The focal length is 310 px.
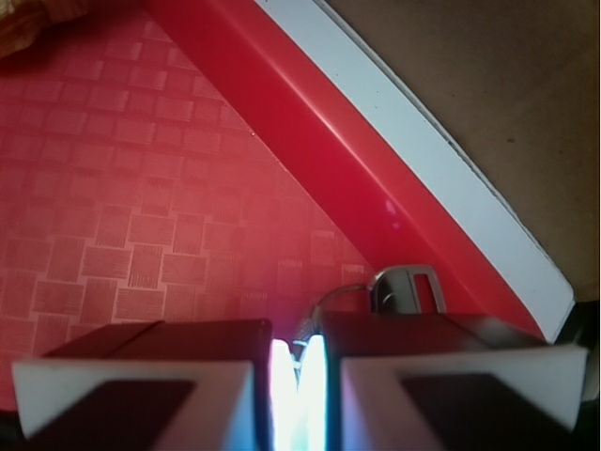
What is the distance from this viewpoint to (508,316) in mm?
70

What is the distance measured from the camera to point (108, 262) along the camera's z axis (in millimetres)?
67

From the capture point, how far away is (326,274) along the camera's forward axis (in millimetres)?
79

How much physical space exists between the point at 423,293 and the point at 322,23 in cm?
9.8

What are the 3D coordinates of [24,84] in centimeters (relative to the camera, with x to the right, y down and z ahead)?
(-6.7, -3.7, 7.2)

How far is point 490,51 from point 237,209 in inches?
3.26

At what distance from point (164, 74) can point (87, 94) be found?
20 mm

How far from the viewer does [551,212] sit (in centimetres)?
9.5

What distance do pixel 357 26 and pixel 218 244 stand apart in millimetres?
92

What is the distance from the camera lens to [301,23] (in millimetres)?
105

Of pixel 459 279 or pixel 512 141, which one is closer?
pixel 459 279

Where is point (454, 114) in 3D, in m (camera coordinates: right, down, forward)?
(0.057, -0.039, 0.101)

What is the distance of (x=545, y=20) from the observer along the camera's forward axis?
0.066 meters

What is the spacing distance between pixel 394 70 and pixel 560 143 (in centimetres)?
5.7

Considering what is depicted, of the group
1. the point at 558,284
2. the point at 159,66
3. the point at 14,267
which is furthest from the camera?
the point at 558,284

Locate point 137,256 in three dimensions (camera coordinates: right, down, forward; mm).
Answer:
(-33, 6, 69)

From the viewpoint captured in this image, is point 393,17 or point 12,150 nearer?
point 12,150

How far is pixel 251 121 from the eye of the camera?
0.083m

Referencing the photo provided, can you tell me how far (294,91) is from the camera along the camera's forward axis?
2.86 inches

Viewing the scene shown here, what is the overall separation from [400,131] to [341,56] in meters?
0.033

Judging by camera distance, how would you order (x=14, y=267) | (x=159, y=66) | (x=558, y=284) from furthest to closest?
(x=558, y=284) > (x=159, y=66) > (x=14, y=267)

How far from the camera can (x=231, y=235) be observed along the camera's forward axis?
7.5cm

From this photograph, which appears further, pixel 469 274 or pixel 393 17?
pixel 393 17
